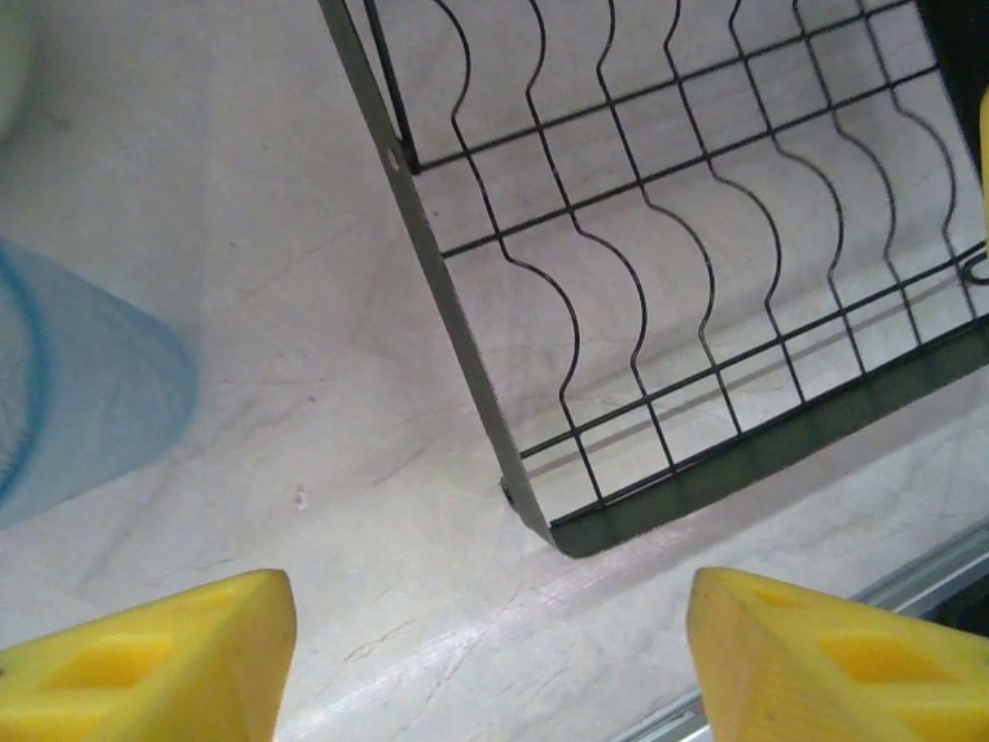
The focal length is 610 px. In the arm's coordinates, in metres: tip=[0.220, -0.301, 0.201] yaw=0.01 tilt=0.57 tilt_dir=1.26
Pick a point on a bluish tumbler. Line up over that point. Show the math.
Bluish tumbler: at (78, 394)
Going straight down, the gripper lands at: (407, 486)
Offset right in the image ≈ -0.136 m
Offset up in the image ≈ 0.040 m
Image right, in the arm's axes = (cos(yaw), sin(yaw)) = (cos(0.01), sin(0.01)) = (1.000, 0.010)
Image up, in the arm's axes = (-sin(yaw), cos(yaw)) = (-0.010, 1.000)
Move = offset right × image right + offset up × image up = -0.136 × (1.000, 0.010) + 0.040 × (-0.010, 1.000) = (-0.136, 0.039) m
New position = tip + move = (0.220, -0.301) + (-0.136, 0.039) = (0.084, -0.262) m
Length of the move = √((-0.136)² + 0.039²) = 0.141 m
Lined up before the move (within 0.02 m)? 0.141 ≥ 0.02, so no
